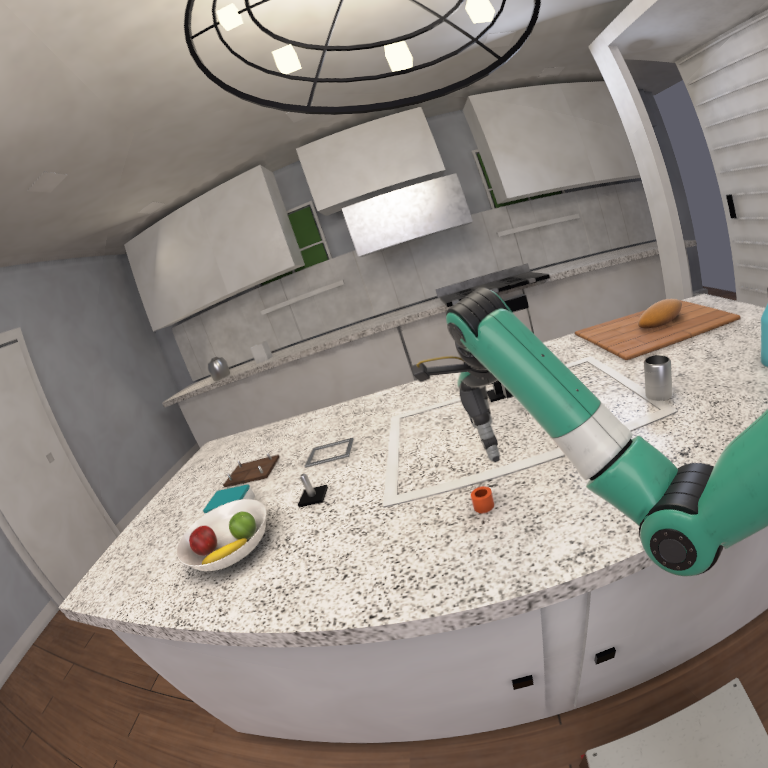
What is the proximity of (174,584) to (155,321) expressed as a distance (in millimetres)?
3918

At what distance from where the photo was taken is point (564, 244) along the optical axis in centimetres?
371.7

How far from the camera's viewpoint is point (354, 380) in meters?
3.721

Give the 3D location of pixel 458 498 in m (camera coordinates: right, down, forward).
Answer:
(0.156, 0.240, 0.740)

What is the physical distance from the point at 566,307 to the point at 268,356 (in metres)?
3.157

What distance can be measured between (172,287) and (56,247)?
1465 mm

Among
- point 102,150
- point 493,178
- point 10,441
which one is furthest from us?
point 493,178

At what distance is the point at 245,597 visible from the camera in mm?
623

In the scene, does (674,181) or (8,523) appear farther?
(674,181)

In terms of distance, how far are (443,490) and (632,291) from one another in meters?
3.714

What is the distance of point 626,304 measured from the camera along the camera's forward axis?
3.283m

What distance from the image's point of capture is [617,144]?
2811 millimetres

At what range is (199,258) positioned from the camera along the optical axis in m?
3.478

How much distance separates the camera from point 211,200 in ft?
10.731

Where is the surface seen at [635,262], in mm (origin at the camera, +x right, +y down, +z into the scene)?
(2652, -1281, 3130)

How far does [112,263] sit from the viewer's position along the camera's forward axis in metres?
3.750

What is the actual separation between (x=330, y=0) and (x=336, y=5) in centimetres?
6.8

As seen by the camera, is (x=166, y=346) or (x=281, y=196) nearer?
(x=281, y=196)

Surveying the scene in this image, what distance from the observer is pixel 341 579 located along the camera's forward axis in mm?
616

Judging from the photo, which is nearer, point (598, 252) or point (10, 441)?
point (10, 441)

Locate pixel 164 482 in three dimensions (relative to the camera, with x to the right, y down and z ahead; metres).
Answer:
(-2.695, 1.209, 3.883)

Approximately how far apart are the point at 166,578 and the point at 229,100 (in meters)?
2.791

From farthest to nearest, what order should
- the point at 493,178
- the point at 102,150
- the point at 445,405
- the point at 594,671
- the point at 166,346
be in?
the point at 166,346
the point at 493,178
the point at 102,150
the point at 445,405
the point at 594,671
